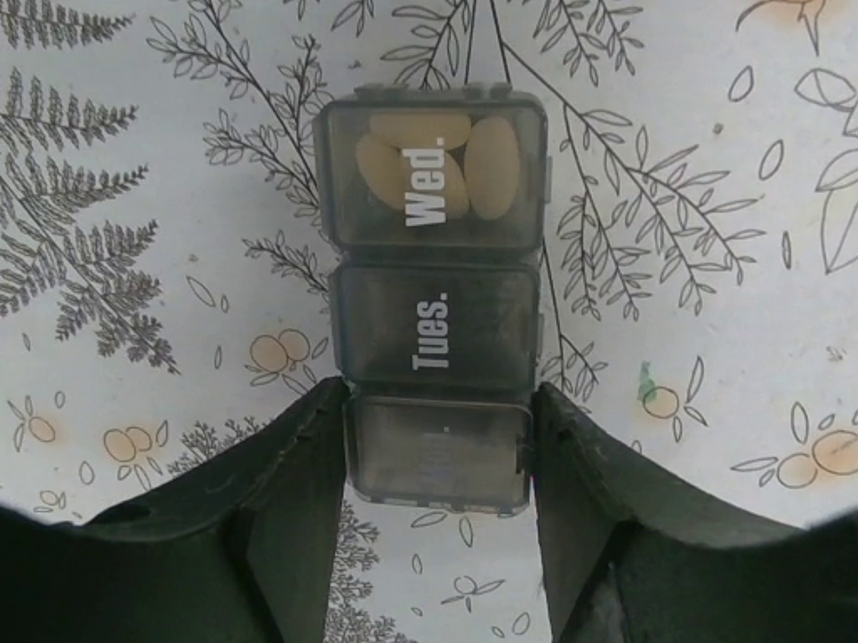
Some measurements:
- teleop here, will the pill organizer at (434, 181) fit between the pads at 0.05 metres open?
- yep
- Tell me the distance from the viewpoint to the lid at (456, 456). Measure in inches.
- Close to 5.3 inches.
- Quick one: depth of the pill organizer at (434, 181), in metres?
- I'd estimate 0.111 metres.
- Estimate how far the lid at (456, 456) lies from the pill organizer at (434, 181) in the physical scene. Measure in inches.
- About 2.2 inches.
